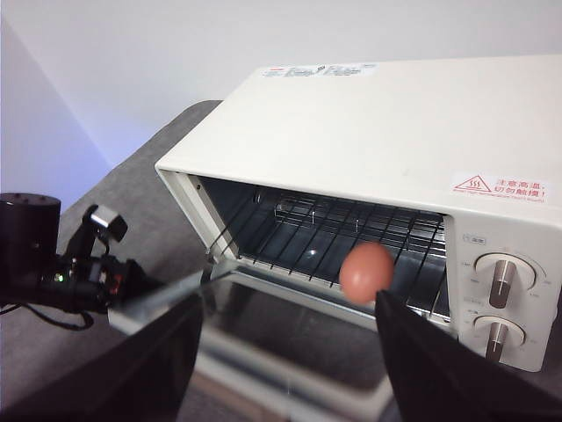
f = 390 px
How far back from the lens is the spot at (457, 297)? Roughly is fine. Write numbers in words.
Thirty-one centimetres.
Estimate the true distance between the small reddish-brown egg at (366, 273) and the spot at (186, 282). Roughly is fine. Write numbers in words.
Thirty centimetres.
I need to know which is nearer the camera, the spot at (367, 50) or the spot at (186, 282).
The spot at (186, 282).
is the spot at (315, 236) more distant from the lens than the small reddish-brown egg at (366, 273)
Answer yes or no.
Yes.
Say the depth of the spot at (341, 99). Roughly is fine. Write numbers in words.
Forty centimetres.
